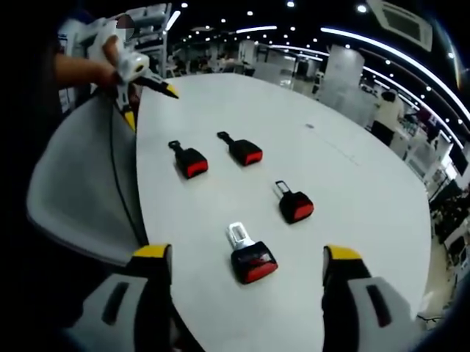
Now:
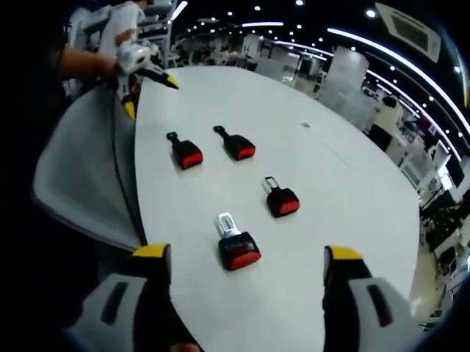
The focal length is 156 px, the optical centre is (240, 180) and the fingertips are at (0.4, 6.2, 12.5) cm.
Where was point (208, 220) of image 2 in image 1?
[218, 230]
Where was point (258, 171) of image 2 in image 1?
[267, 176]
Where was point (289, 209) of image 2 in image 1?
[303, 213]
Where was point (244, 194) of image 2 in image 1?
[254, 201]
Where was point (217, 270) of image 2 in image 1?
[230, 283]
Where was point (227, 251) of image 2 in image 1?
[241, 263]
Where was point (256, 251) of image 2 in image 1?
[273, 262]
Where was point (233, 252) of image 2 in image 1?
[247, 264]
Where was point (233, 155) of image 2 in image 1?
[240, 161]
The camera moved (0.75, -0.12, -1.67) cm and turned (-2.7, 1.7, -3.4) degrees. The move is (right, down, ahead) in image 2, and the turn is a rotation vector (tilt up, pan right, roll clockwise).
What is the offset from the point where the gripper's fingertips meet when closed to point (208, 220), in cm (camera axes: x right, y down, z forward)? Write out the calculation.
Same point in image 1: (218, 230)
Lens distortion: small
Without the rotation = (218, 230) rotated by (2.7, -1.7, 3.4) degrees = (211, 221)
Shift in x = 211 - 208 = 3 px, too small to triangulate
Estimated depth: about 24.3 cm
Right of the camera: about -5.2 cm
Down from the camera: about 6.5 cm
From the fingertips = (right, down, depth) - fingertips = (-5.2, 6.5, 24.3) - (0.4, 6.2, 12.5) = (-5.6, 0.3, 11.8) cm
Between the fingers? no
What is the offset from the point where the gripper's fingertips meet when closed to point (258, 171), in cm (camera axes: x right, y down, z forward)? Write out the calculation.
Same point in image 1: (267, 176)
Lens distortion: small
Without the rotation = (267, 176) rotated by (2.7, -1.7, 3.4) degrees = (263, 170)
Shift in x = 263 - 258 = 5 px, too small to triangulate
Estimated depth: about 33.7 cm
Right of the camera: about 4.0 cm
Down from the camera: about -1.8 cm
From the fingertips = (right, down, depth) - fingertips = (4.0, -1.8, 33.7) - (0.4, 6.2, 12.5) = (3.6, -8.0, 21.2) cm
Between the fingers? no
